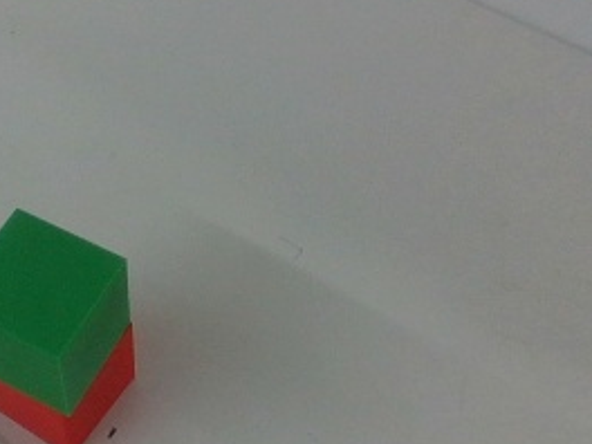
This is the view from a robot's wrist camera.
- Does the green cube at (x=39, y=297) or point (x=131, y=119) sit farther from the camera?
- Point (x=131, y=119).
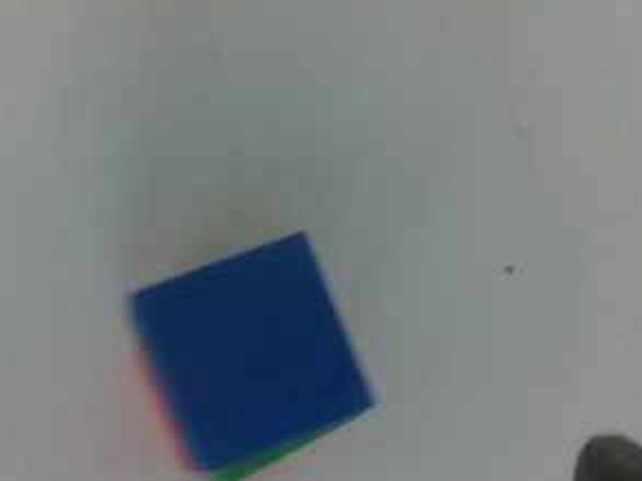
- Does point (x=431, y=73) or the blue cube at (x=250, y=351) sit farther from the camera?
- Point (x=431, y=73).
